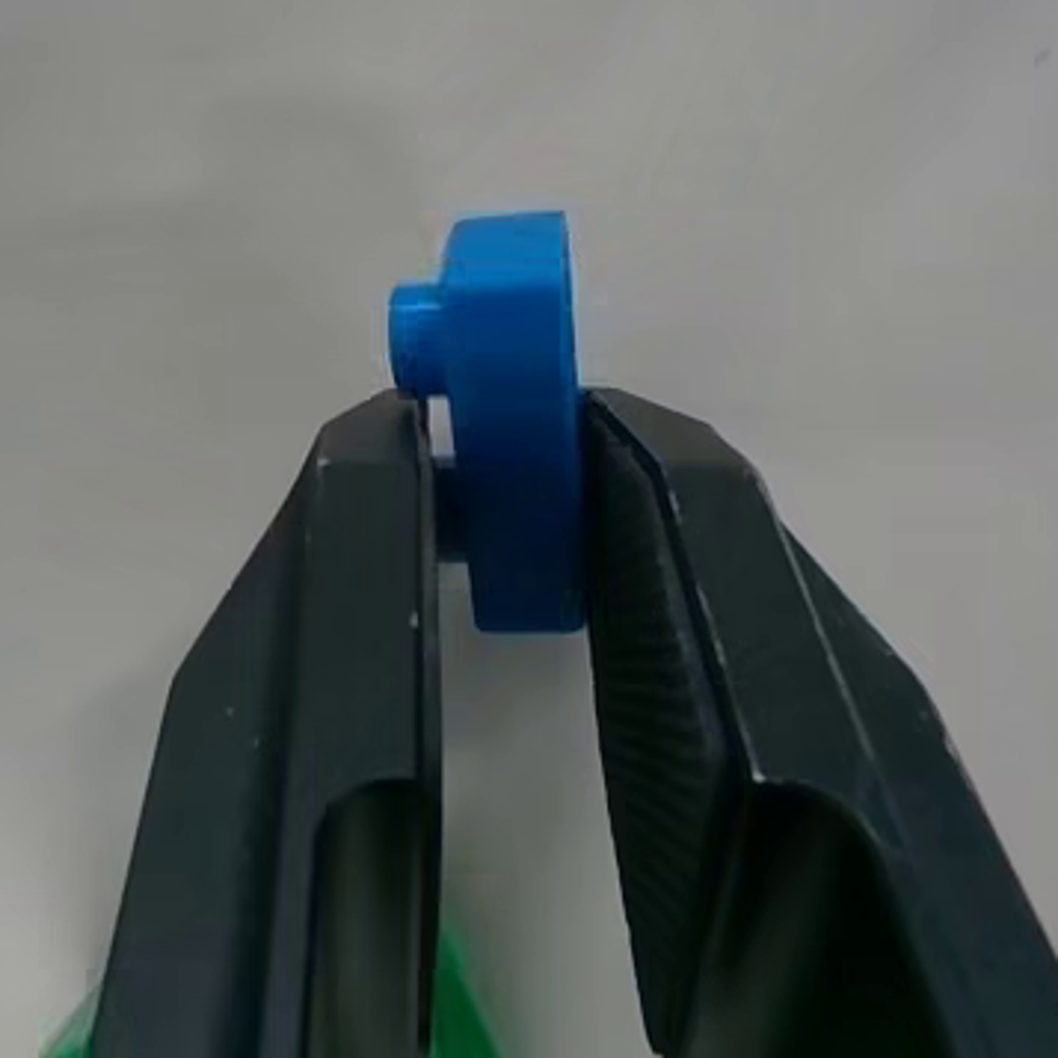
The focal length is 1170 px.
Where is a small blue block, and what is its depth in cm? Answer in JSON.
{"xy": [502, 398], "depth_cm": 8.7}
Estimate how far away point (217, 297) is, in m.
0.12
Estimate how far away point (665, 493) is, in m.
0.08
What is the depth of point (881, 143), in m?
0.12
